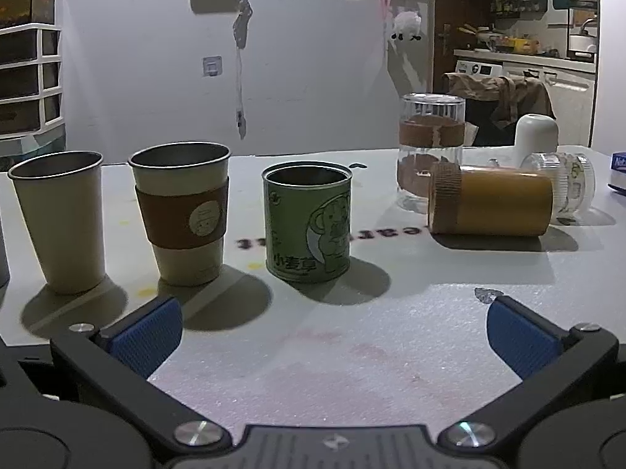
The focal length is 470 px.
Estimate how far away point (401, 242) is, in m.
0.42
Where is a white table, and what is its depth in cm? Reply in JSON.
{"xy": [367, 353], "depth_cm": 26.3}
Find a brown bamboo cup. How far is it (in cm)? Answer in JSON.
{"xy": [490, 202], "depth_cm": 39.6}
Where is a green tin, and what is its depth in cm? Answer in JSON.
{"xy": [307, 223], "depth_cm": 33.0}
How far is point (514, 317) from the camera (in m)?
0.12
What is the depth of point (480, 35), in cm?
290.9
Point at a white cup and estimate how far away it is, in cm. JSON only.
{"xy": [536, 133], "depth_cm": 53.0}
